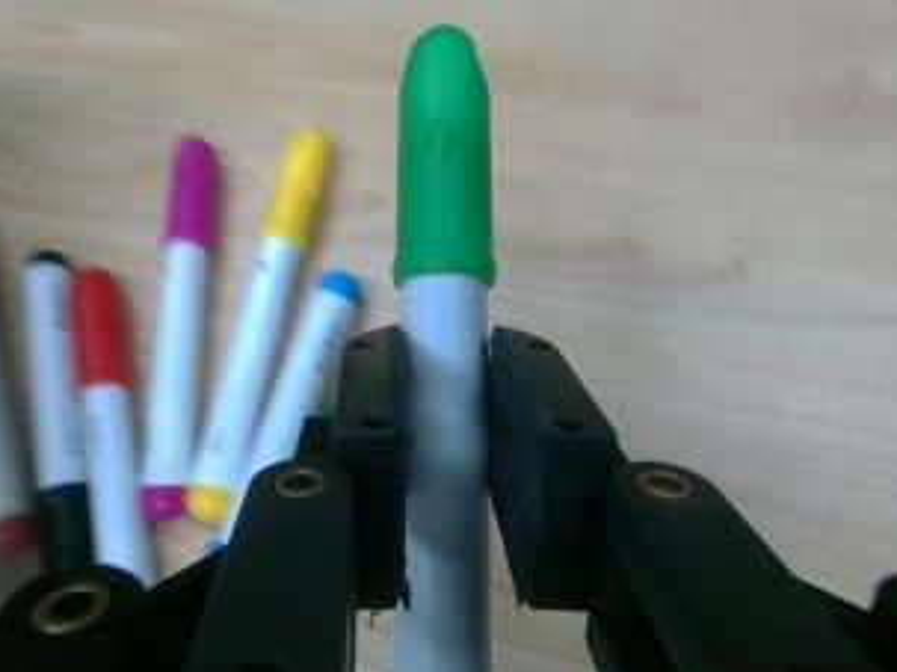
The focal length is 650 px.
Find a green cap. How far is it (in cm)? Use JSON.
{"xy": [445, 96], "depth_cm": 11.9}
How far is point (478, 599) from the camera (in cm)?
9.4
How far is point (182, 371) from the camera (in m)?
0.203
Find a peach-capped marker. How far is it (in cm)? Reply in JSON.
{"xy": [1, 498], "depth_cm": 19.3}
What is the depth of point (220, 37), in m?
0.269
